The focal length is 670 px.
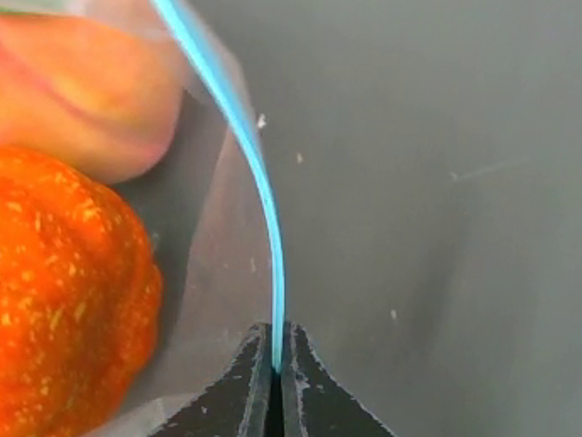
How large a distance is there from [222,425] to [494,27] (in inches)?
6.39

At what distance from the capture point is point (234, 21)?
0.239m

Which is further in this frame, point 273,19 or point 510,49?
point 273,19

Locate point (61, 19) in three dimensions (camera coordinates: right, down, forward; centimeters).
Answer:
(-5.7, -5.0, 16.8)

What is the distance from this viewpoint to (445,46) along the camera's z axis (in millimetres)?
208

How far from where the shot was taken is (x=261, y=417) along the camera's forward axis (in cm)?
9.2

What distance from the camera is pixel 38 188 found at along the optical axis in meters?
0.148

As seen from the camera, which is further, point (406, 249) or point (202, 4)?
point (202, 4)

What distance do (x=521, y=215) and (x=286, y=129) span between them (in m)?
0.078

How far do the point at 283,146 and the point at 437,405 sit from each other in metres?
0.093

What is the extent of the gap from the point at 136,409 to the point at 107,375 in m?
0.036

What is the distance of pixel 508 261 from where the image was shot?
0.585 ft

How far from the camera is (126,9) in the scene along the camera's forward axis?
0.178 m

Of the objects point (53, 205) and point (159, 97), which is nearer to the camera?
point (53, 205)

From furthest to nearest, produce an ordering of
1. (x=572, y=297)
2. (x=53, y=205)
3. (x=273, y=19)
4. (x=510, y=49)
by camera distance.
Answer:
(x=273, y=19) > (x=510, y=49) > (x=572, y=297) > (x=53, y=205)

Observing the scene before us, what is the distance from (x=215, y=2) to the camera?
246 mm

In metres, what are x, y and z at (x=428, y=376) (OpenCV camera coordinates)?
(0.037, 0.042, 0.174)

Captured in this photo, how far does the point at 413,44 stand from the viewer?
0.696 ft

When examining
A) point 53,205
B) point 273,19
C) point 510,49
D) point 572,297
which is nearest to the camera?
point 53,205

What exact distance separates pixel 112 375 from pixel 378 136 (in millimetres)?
104

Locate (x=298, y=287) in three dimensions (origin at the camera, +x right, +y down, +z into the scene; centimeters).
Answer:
(0.2, 2.0, 19.5)

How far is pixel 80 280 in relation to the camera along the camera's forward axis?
142 millimetres
